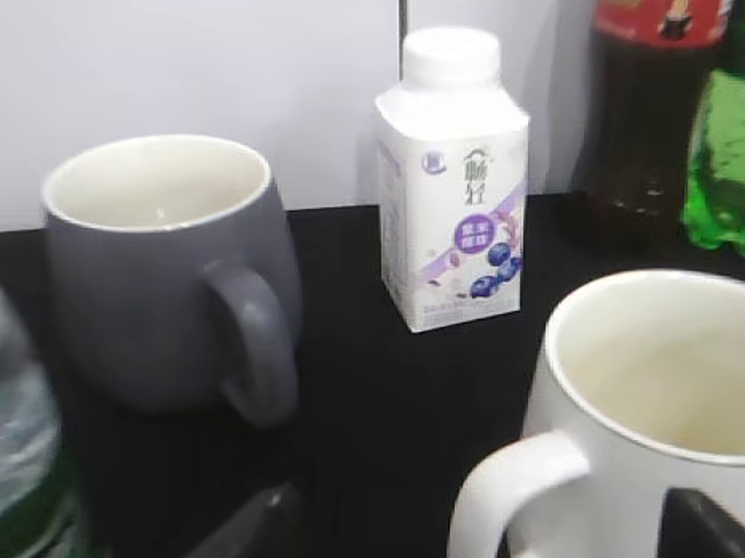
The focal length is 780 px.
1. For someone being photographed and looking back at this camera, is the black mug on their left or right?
right
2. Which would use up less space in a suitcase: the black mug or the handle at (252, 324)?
the handle
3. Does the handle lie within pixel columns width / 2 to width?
no
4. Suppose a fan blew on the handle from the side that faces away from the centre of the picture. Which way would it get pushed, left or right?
right
